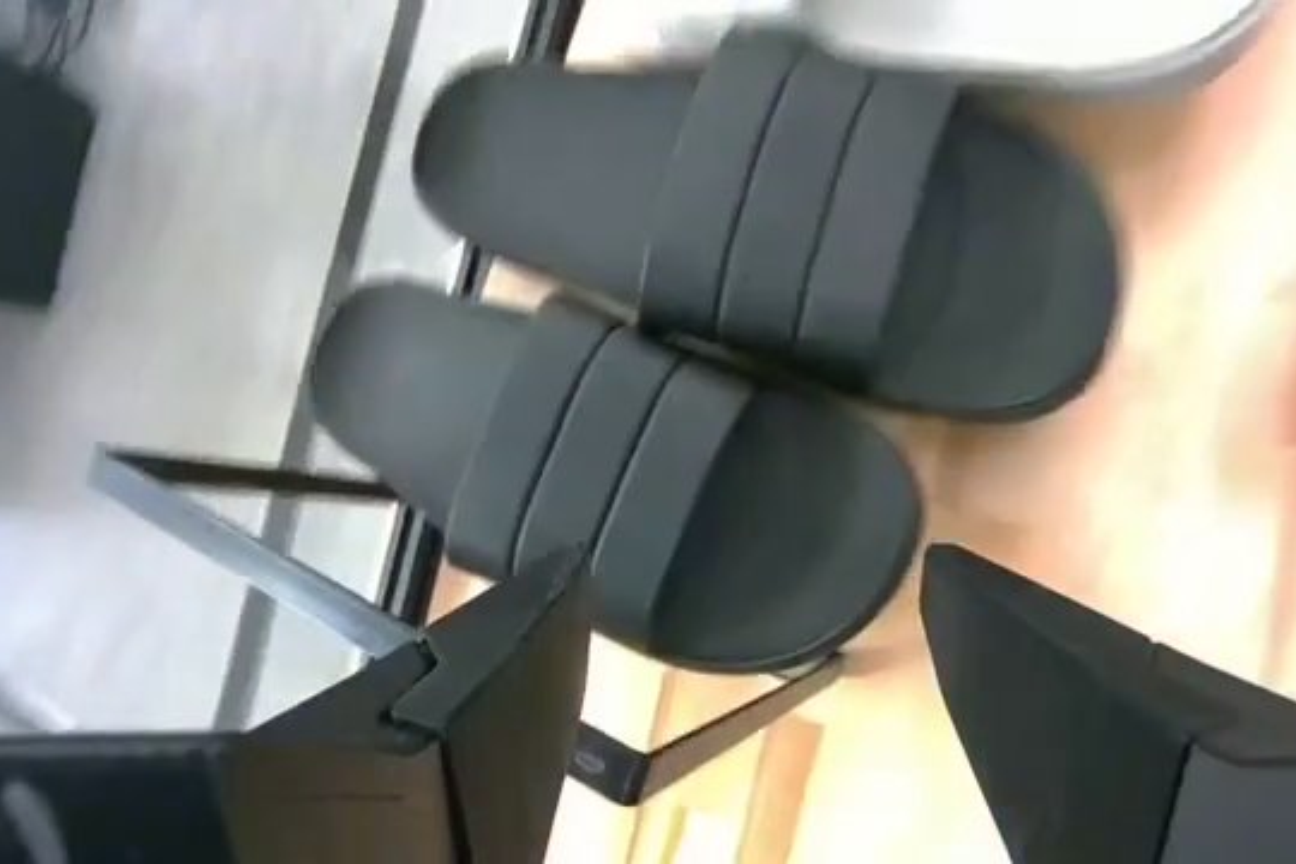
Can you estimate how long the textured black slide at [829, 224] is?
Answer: Approx. 0.277 m
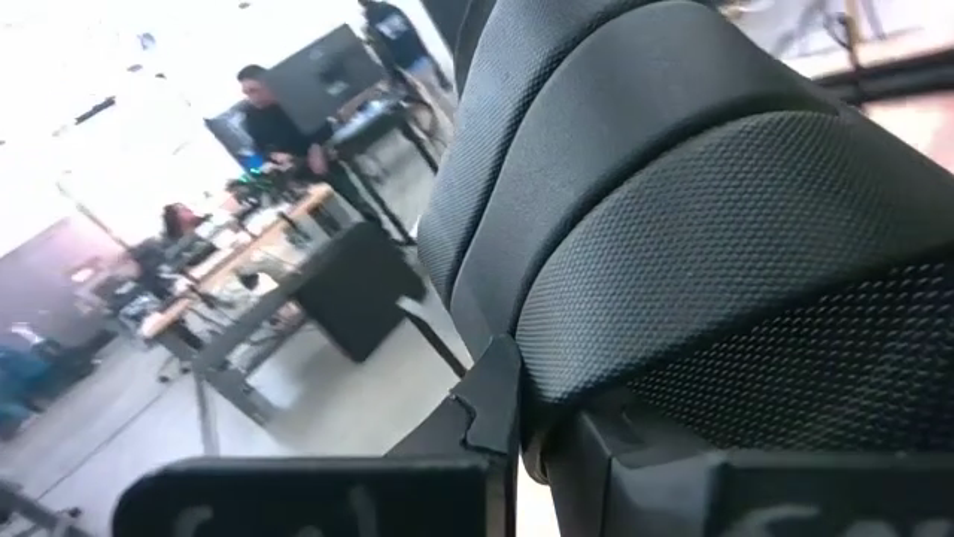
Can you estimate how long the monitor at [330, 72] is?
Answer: Approx. 0.651 m
